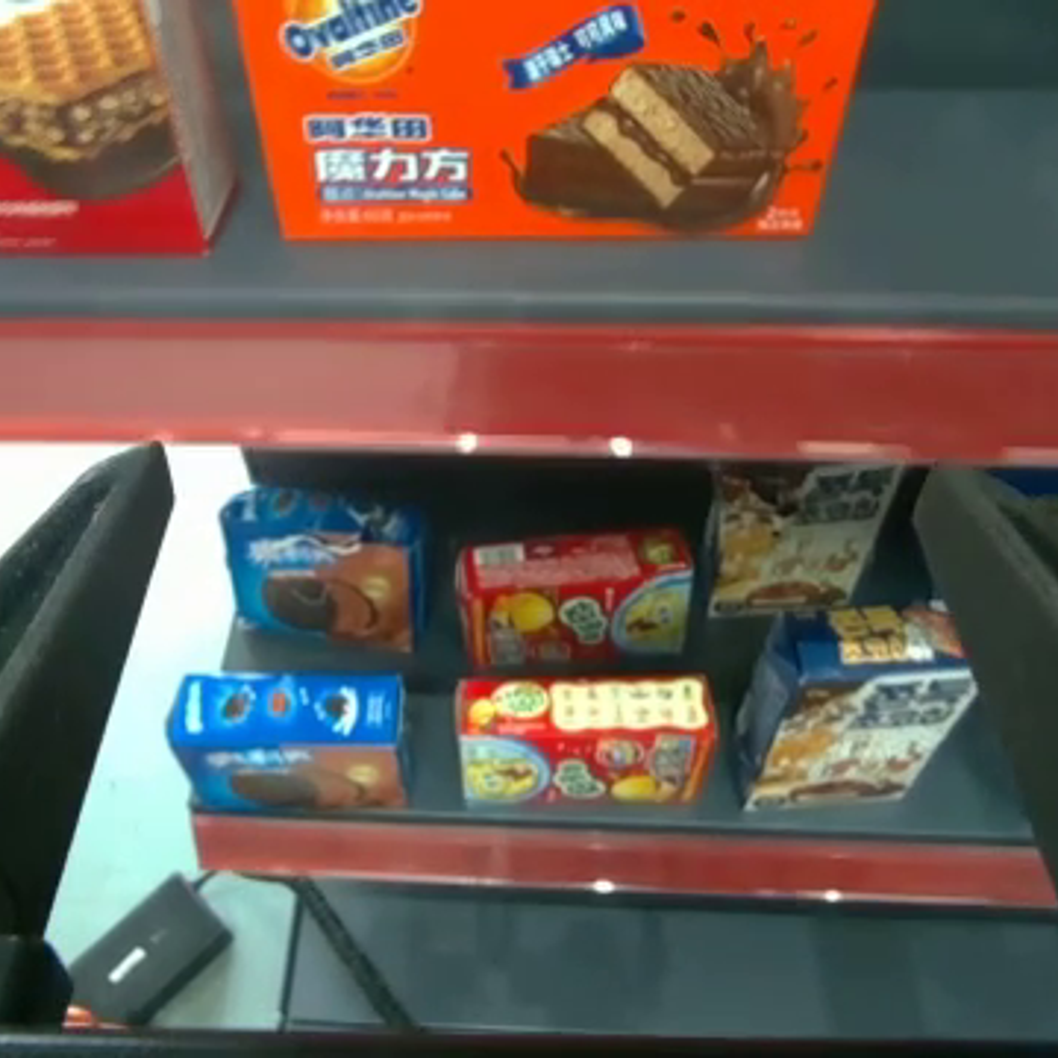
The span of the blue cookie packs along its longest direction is 0.132 metres.
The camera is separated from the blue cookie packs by 0.553 metres.
